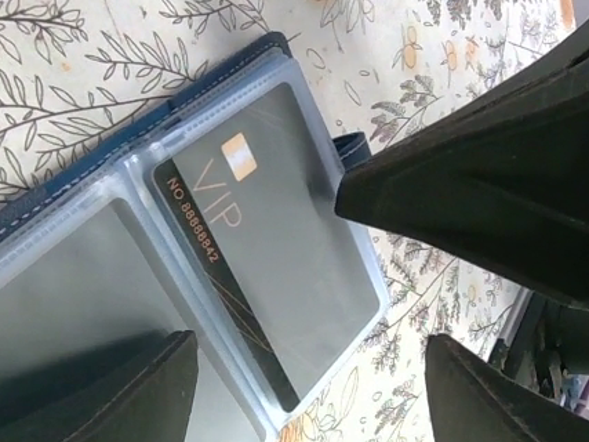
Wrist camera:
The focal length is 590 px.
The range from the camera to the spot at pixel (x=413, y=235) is 17.8 cm.
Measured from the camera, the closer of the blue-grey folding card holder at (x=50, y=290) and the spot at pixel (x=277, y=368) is the blue-grey folding card holder at (x=50, y=290).
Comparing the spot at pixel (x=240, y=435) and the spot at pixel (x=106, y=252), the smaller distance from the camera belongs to the spot at pixel (x=106, y=252).
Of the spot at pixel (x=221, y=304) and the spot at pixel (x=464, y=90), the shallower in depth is the spot at pixel (x=221, y=304).
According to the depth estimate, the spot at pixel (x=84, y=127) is 14.5 cm from the camera.
